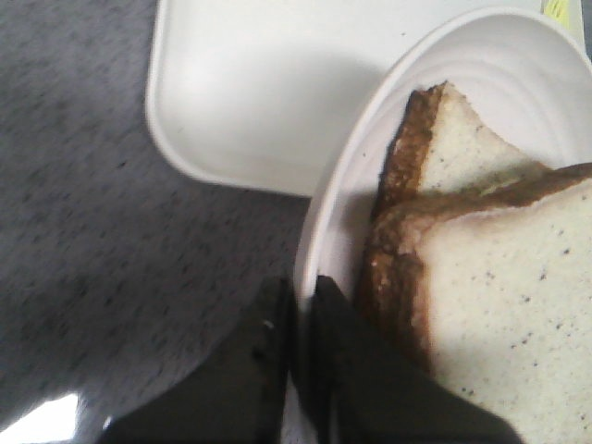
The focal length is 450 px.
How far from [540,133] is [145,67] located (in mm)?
181

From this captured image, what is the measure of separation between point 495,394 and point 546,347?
25 mm

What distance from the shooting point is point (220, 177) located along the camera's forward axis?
0.224 meters

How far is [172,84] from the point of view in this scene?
22.0 cm

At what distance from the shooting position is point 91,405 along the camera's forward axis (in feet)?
0.604

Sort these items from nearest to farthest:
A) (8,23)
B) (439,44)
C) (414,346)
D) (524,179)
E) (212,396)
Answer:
(212,396), (414,346), (439,44), (524,179), (8,23)

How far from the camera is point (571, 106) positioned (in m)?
0.189

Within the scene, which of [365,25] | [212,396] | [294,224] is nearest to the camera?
[212,396]

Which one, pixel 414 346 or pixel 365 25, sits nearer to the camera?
pixel 414 346

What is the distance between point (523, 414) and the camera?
14.0 centimetres

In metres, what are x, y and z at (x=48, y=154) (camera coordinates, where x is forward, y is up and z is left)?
(0.189, 0.019, 0.102)

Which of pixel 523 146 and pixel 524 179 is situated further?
pixel 523 146

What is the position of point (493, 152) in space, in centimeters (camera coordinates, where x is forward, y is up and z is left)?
(15.8, 1.7, -6.8)

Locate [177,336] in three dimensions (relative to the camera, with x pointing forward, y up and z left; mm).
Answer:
(206, -61, 54)

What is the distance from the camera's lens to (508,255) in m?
0.129

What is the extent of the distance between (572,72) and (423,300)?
0.119 meters

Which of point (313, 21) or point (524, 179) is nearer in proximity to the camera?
point (524, 179)

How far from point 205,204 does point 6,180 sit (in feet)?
0.269

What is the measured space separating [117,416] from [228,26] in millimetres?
193

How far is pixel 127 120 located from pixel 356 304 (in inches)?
5.24

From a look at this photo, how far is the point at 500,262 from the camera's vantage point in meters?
0.127

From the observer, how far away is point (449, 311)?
118 millimetres

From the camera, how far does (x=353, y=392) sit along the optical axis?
6.5cm
